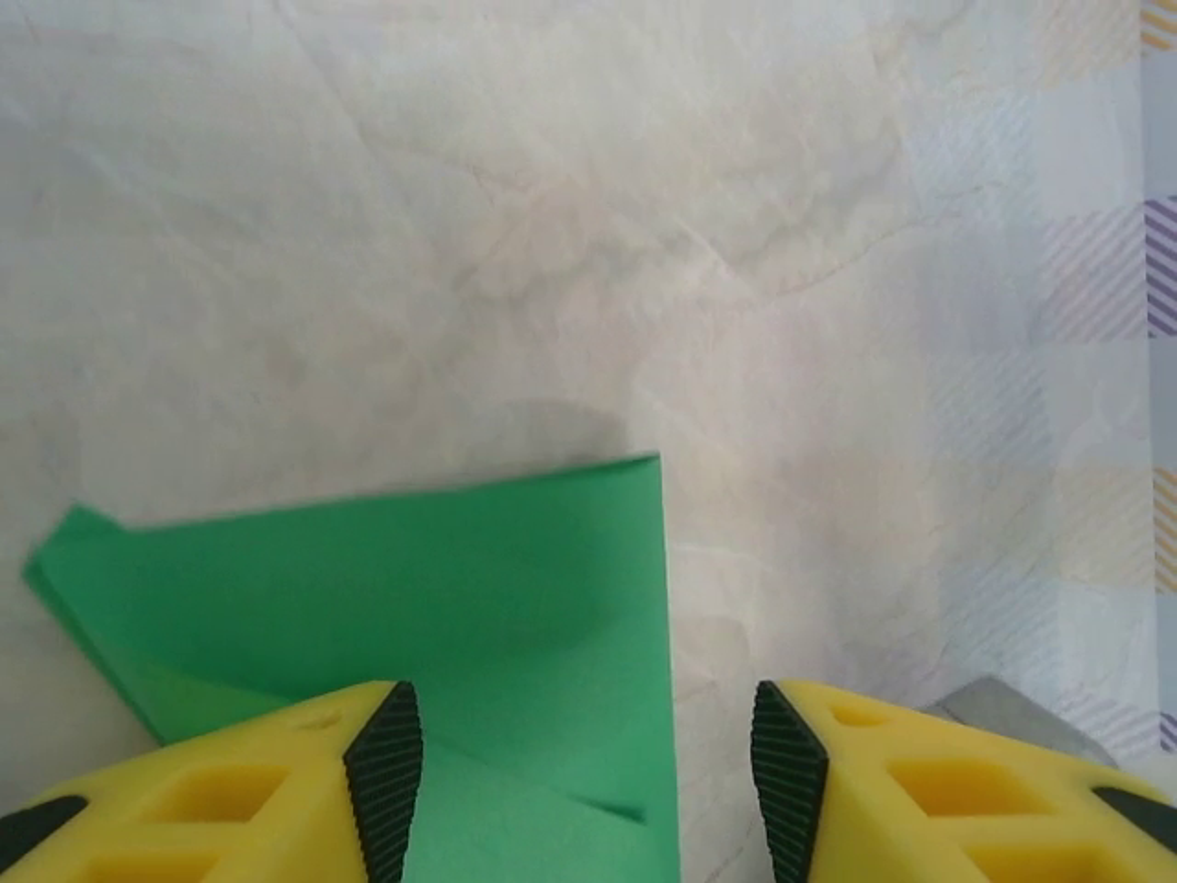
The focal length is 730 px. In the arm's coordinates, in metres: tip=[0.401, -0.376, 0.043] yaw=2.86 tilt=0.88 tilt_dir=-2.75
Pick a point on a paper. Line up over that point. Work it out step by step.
Paper: pixel (423, 598)
Going straight down, the gripper lands at: (487, 684)
Gap right in the picture ≈ -0.011 m
Gap up in the picture ≈ 0.014 m
Picture right, in the arm's axes = (cos(yaw), sin(yaw)) = (cos(2.86), sin(2.86)) = (-0.961, 0.278)
Picture up, in the arm's axes = (-sin(yaw), cos(yaw)) = (-0.278, -0.961)
Move = gap right × picture right + gap up × picture up = -0.011 × (-0.961, 0.278) + 0.014 × (-0.278, -0.961) = (0.007, -0.017) m
Goal = tip + move = (0.401, -0.376) + (0.007, -0.017) = (0.408, -0.393) m
Distance to move = √(0.007² + (-0.017)²) = 0.018 m
Lined up already (within 0.02 m)? 0.018 < 0.02, so yes
